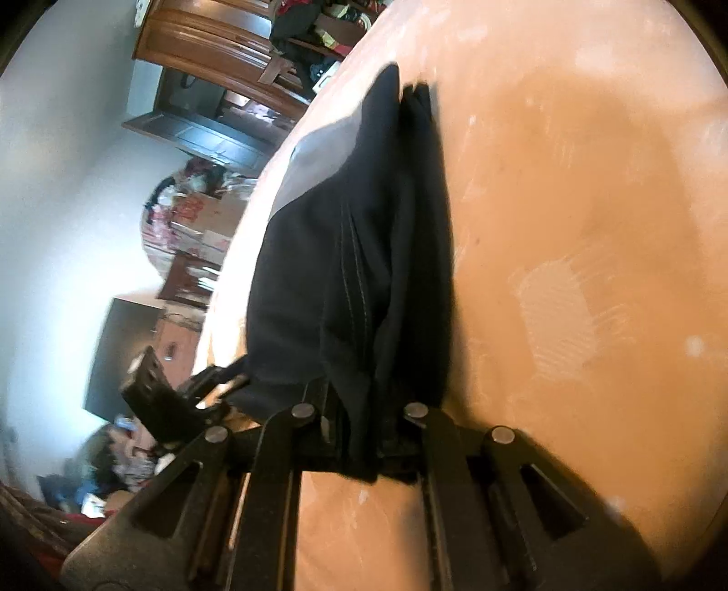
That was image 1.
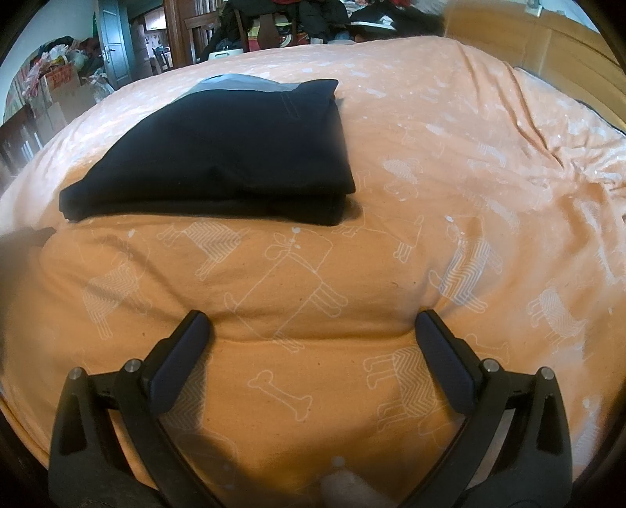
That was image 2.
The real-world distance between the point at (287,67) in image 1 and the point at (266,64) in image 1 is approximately 182 millimeters.
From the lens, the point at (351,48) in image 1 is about 1092 millimeters away.
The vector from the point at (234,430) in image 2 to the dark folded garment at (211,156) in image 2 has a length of 152 millimeters.
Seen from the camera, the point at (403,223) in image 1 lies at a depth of 116 millimeters.
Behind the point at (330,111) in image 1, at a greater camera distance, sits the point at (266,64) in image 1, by 953 millimeters.
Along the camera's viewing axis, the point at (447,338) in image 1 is 100 millimeters out.
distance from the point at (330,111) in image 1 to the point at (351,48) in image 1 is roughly 1109 millimeters
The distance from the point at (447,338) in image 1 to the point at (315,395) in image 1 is 53 millimeters.
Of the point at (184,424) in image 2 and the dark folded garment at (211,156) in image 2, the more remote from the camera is the dark folded garment at (211,156) in image 2.
